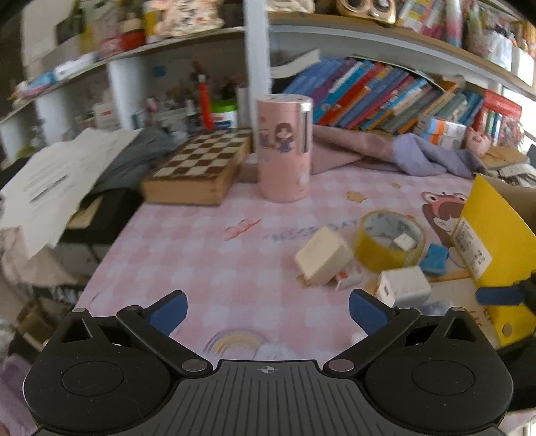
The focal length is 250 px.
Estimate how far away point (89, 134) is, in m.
0.526
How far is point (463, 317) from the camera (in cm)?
7.3
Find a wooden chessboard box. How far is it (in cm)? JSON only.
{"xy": [200, 173], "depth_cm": 40.0}
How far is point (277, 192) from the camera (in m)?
0.402
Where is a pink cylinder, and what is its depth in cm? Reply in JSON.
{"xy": [285, 115], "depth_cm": 32.0}
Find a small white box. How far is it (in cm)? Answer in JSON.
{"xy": [404, 286], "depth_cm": 24.0}
